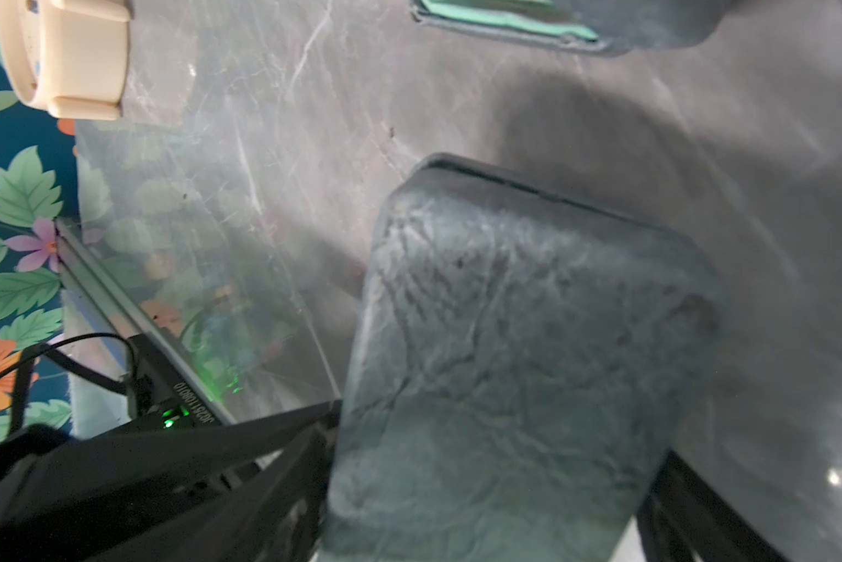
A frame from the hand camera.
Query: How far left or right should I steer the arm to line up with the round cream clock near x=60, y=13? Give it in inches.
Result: 9.2 inches left.
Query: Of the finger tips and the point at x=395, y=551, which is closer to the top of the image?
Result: The finger tips.
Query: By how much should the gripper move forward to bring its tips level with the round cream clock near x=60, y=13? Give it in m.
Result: Around 0.181 metres.
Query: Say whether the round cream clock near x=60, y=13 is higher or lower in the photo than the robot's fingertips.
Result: Higher.
